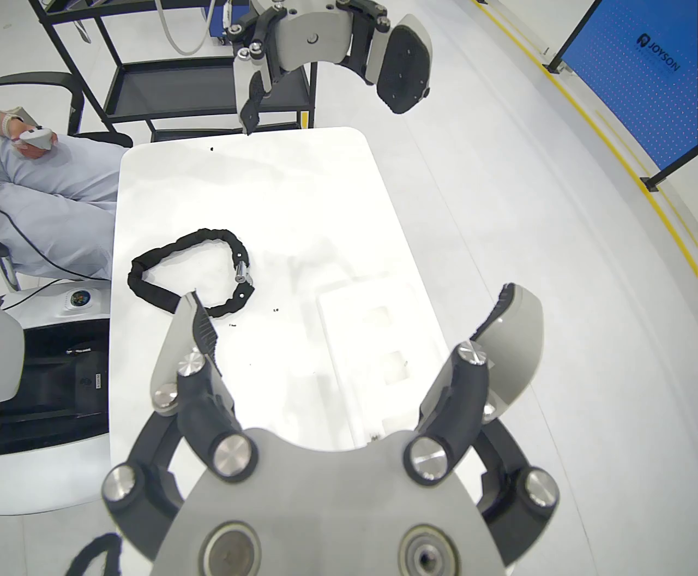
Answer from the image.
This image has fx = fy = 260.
| depth to the spot at pixel (x=526, y=279) | 130.0 centimeters |
| the spot at pixel (x=287, y=243) depth estimate | 55.1 centimeters |
| proximity winner the spot at pixel (x=178, y=187) vs the spot at pixel (x=609, y=428) | the spot at pixel (x=178, y=187) |
| extra depth of the spot at pixel (x=499, y=160) over the spot at pixel (x=221, y=260) | 111.1 centimeters |
